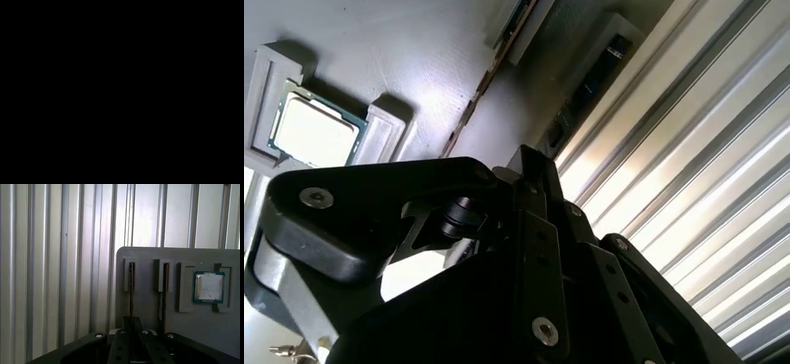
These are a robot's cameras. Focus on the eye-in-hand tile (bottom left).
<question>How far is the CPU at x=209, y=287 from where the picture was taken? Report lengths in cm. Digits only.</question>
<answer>16.7</answer>
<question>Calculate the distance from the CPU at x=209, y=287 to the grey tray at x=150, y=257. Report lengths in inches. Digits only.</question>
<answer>3.0</answer>
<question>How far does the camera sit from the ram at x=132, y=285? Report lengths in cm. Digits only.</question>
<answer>16.7</answer>
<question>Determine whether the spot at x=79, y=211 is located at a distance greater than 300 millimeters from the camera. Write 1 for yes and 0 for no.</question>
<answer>0</answer>
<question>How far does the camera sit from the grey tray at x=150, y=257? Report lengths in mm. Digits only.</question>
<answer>175</answer>
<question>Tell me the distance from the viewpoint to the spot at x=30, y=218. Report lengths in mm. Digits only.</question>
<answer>176</answer>
